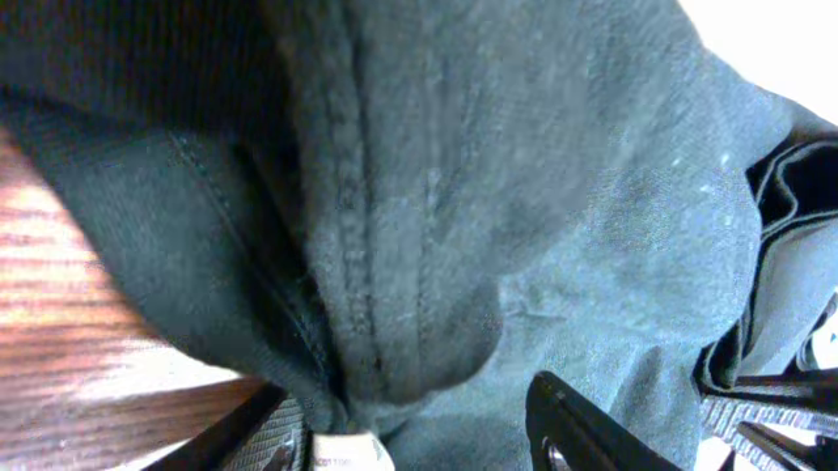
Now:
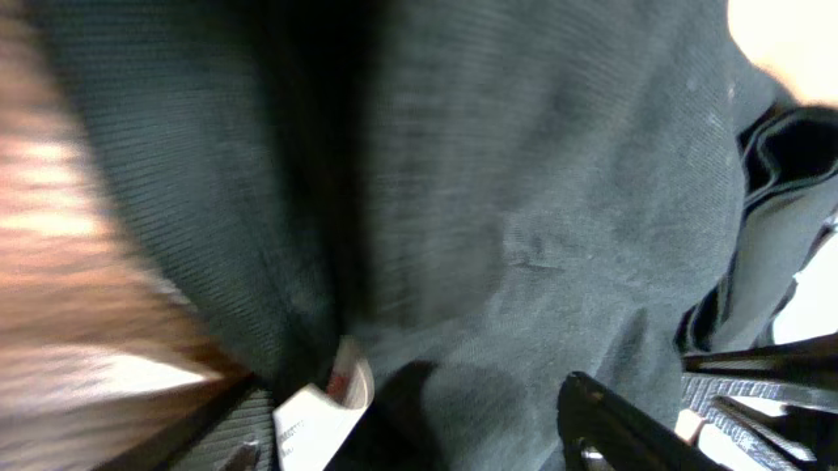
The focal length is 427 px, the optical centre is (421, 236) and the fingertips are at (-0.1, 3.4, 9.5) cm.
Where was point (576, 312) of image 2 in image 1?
[581, 358]
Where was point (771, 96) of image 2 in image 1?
[792, 119]
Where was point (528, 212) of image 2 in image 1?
[520, 271]
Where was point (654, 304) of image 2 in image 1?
[666, 344]
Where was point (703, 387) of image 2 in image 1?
[729, 413]
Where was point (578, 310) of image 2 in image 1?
[583, 357]
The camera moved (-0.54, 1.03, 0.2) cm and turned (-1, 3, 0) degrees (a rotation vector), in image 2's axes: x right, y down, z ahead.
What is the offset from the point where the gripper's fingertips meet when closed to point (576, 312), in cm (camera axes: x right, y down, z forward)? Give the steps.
Match in image 1: (581, 358)
Lens distortion: small
Corrected for the turn = (581, 358) rotated by (1, -3, 0) degrees = (555, 348)
Parallax in y = 348 − 312 = 36 px
Pixels from centre = 348 − 236 = 112 px
Depth = (focal length × move down − pixels from centre × move ahead) / parallax = (427 × 1.03 − 112 × 0.2) / 36 = (439.81 − 22.4) / 36 = 417.41 / 36 = 11.6 cm
Right of the camera = (x − centre x) × depth / focal length = (576 − 421) × 11.6 / 427 = 4.2 cm
Down from the camera = (y − centre y) × depth / focal length = (312 − 236) × 11.6 / 427 = 2.1 cm
Offset = (right, down, depth) − fingertips = (4.2, 2.1, 11.6) − (-0.1, 3.4, 9.5) = (4.3, -1.3, 2.1) cm
Is that point where the fingertips would close? no
